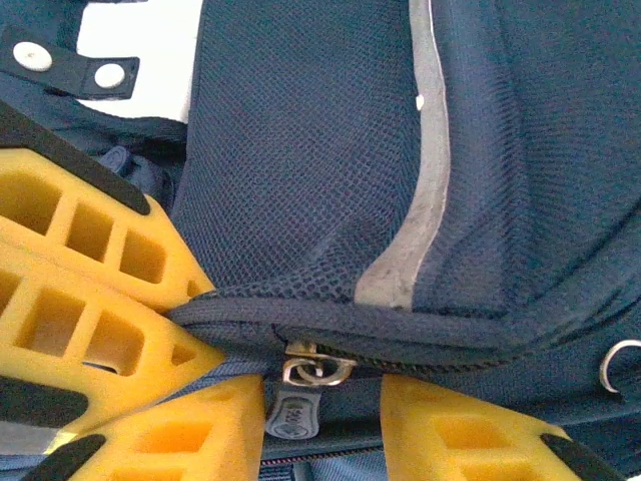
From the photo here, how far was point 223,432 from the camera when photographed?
0.064 meters

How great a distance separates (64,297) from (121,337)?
0.045 ft

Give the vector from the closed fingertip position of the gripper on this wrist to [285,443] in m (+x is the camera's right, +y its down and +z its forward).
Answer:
(-0.010, 0.018, 0.012)

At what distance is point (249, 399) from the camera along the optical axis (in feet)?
0.252

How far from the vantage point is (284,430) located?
0.098 m

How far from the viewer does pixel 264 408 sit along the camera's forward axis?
9.1 centimetres

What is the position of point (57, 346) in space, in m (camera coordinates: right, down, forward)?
(-0.047, 0.018, 0.069)

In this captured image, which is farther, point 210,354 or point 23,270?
point 210,354

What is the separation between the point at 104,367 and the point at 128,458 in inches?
1.00

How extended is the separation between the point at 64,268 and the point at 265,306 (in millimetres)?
36

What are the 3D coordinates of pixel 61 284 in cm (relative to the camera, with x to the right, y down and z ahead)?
(-4.4, 0.7, 6.7)

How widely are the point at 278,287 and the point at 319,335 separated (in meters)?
0.012

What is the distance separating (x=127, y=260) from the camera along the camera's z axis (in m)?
0.087

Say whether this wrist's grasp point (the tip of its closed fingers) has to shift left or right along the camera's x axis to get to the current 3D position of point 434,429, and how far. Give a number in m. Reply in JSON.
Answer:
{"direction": "right", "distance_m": 0.019}

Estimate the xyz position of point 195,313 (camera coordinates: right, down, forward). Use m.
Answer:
(-0.026, 0.014, 0.081)

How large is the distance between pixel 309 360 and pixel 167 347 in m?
0.029

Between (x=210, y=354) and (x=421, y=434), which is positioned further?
(x=210, y=354)

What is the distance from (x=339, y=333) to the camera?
2.86 inches

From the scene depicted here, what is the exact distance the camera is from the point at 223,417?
69mm

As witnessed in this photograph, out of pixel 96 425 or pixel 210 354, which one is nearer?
pixel 96 425

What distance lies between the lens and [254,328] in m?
0.076

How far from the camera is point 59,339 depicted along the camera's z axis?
0.227ft

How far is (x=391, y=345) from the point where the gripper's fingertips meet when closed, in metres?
0.029
